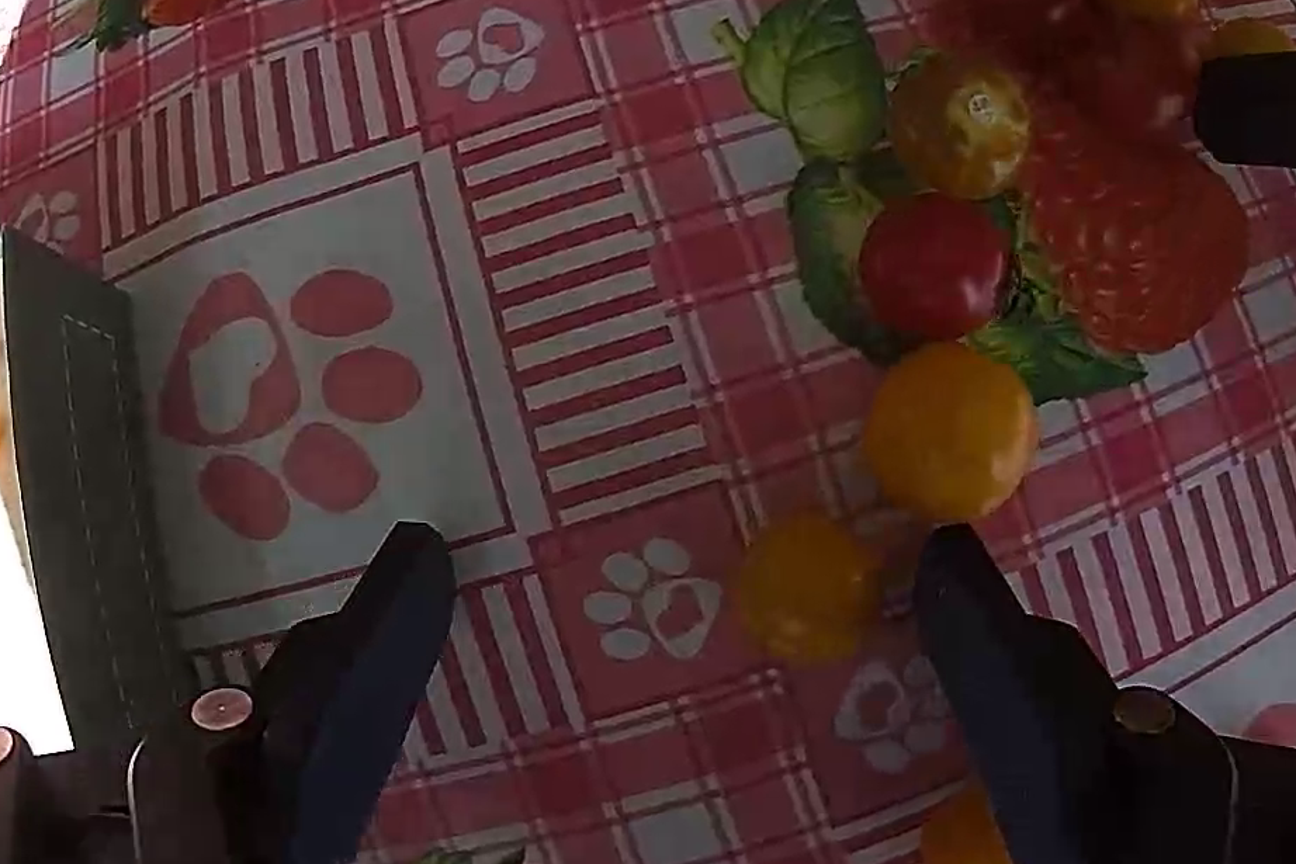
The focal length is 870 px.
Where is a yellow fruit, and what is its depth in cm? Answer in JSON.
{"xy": [806, 586], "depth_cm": 10.8}
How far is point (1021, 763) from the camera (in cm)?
7.1
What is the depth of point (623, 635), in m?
0.120
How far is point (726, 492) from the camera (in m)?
0.125
